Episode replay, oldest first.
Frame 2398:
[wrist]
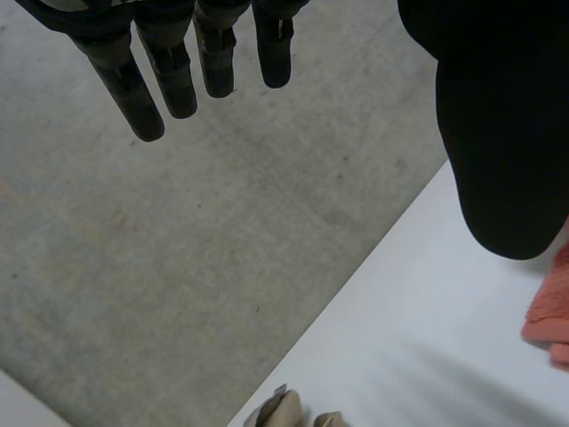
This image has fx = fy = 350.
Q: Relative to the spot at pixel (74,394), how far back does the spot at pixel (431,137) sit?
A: 13.9 cm more distance.
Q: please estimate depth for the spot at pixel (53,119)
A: Roughly 63.5 cm from the viewpoint.
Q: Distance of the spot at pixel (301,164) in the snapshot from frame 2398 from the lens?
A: It's 70.7 cm away.
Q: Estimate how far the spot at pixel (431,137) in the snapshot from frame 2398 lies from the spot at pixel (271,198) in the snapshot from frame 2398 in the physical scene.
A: Best guess: 37.8 cm.
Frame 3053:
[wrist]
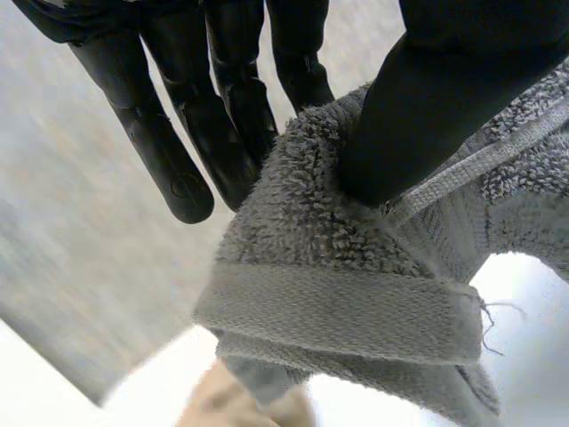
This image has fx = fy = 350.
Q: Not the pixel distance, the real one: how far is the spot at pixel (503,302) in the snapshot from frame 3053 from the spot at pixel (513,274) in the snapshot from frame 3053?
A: It's about 4.5 cm.
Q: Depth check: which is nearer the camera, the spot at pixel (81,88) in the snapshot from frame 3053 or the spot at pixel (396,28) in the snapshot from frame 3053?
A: The spot at pixel (81,88) in the snapshot from frame 3053 sits closer.
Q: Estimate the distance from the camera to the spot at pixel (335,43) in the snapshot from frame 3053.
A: Somewhere near 77.0 cm.
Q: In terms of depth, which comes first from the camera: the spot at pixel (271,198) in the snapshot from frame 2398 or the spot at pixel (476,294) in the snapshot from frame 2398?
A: The spot at pixel (476,294) in the snapshot from frame 2398.
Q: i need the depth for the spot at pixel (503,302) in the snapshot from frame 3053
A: Roughly 41.9 cm.
